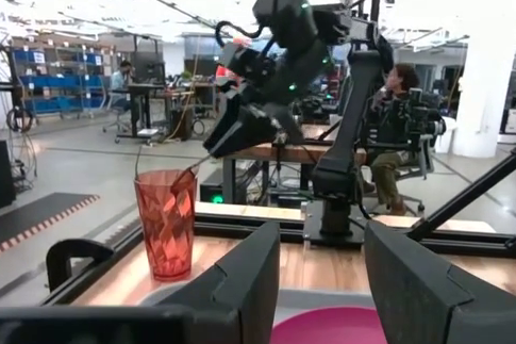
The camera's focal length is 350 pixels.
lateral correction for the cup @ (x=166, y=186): left
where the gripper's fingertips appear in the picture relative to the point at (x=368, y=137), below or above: below
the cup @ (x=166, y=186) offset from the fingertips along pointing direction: 356 millimeters
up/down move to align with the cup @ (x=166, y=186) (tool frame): down 123 millimeters
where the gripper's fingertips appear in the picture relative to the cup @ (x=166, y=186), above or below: below
